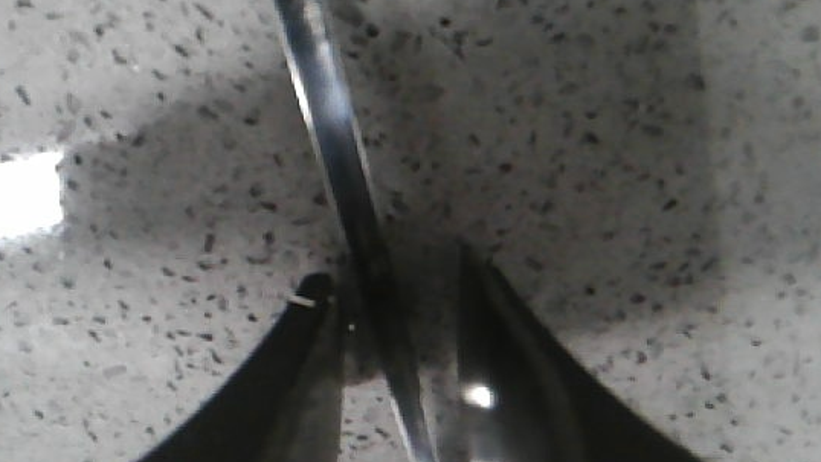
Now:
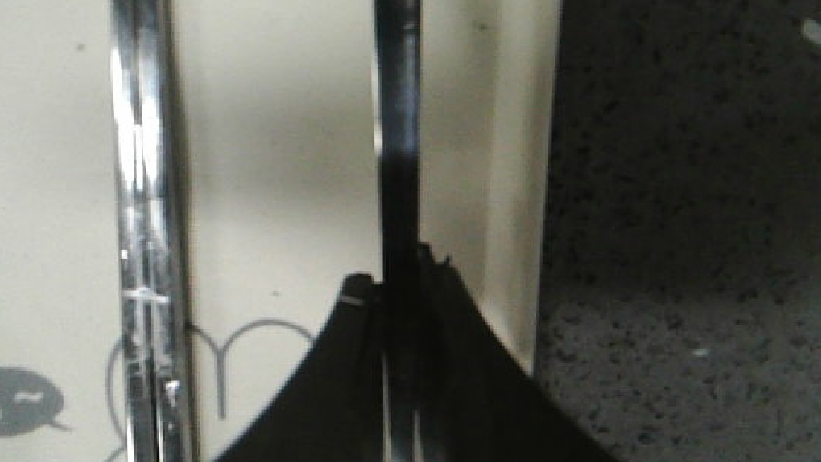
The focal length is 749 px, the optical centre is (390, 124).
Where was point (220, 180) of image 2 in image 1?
out of view
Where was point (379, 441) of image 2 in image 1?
on the gripper
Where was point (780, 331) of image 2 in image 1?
out of view
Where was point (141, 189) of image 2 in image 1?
out of view
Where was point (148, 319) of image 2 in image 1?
out of view
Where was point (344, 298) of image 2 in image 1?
on the gripper
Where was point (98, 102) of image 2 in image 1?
out of view
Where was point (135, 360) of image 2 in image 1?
out of view
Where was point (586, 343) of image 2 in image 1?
out of view
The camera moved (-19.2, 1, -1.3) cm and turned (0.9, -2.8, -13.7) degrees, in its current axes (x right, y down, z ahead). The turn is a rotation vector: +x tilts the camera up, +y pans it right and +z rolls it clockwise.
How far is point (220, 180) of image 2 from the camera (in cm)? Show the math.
In image 1: out of view, so can't triangulate
Depth: about 14.7 cm
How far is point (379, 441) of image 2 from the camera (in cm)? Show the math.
In image 1: it moves with the camera, so can't triangulate
Depth: about 7.1 cm
